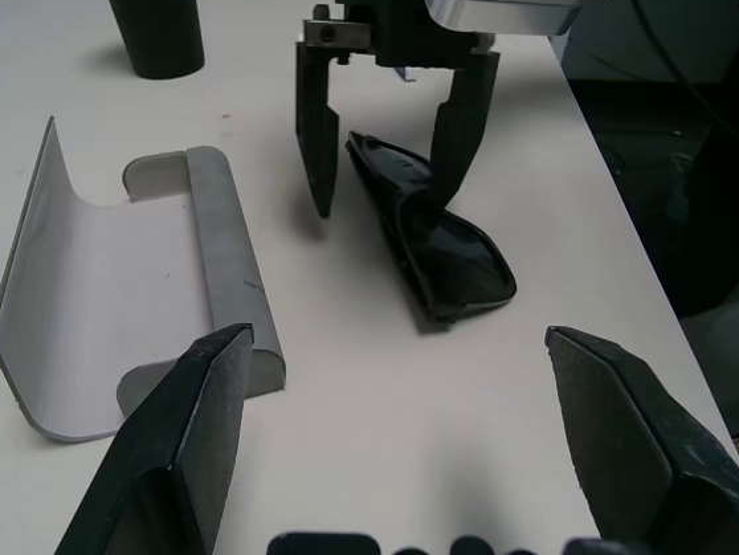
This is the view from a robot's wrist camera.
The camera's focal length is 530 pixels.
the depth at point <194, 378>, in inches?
3.6 inches
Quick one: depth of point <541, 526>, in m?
0.153 meters
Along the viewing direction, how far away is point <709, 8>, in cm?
150.1 centimeters
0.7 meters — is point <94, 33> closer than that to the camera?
yes
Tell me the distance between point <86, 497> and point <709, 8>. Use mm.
1918 millimeters
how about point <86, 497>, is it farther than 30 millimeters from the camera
yes
